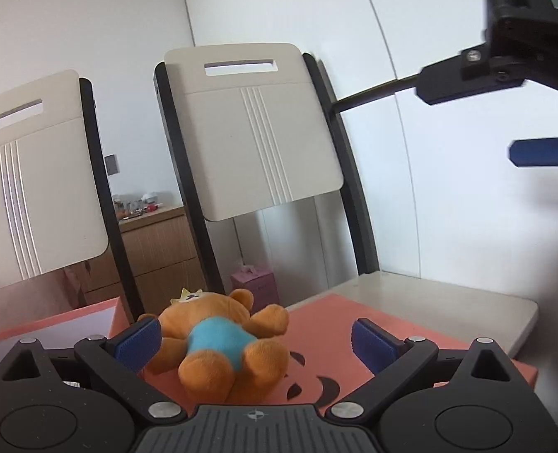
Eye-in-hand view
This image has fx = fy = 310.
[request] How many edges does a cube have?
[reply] Twelve edges
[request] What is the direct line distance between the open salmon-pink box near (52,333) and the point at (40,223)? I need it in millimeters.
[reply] 171 mm
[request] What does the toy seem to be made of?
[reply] Soft plush fabric
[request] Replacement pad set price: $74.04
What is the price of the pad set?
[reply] The pad set costs $74.04.
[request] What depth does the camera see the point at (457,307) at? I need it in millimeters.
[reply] 383 mm
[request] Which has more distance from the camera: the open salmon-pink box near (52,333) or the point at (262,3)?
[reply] the point at (262,3)
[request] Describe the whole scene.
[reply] An orange plush toy with a light blue belly lies on a salmon-pink surface with dark spots, next to an open pink box. Pale panels on dark supports stand behind it, with wooden drawers and a white wall further back. Dark gripper fingers with blue pads reach in from the bottom of the view.
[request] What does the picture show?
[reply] A robot gripper is in front of an orange and blue plush toy lying on a pink surface in a room with pale panels and white walls.
